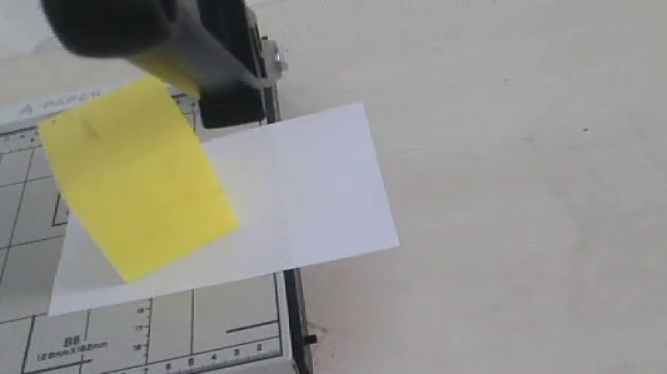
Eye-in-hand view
A gripper closing on the paper @ (134, 175) needs an opening of about 5.9 cm.
